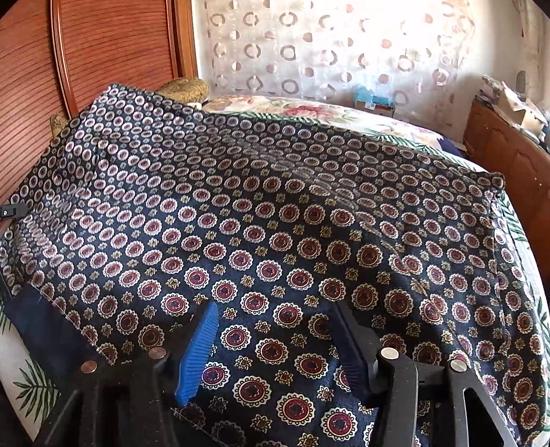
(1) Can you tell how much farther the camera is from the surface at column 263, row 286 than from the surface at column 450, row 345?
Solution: 5.7 centimeters
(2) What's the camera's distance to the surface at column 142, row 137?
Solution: 28.1 centimeters
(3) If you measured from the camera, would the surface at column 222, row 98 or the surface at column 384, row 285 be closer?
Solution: the surface at column 384, row 285
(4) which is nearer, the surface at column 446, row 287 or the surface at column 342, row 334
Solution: the surface at column 342, row 334
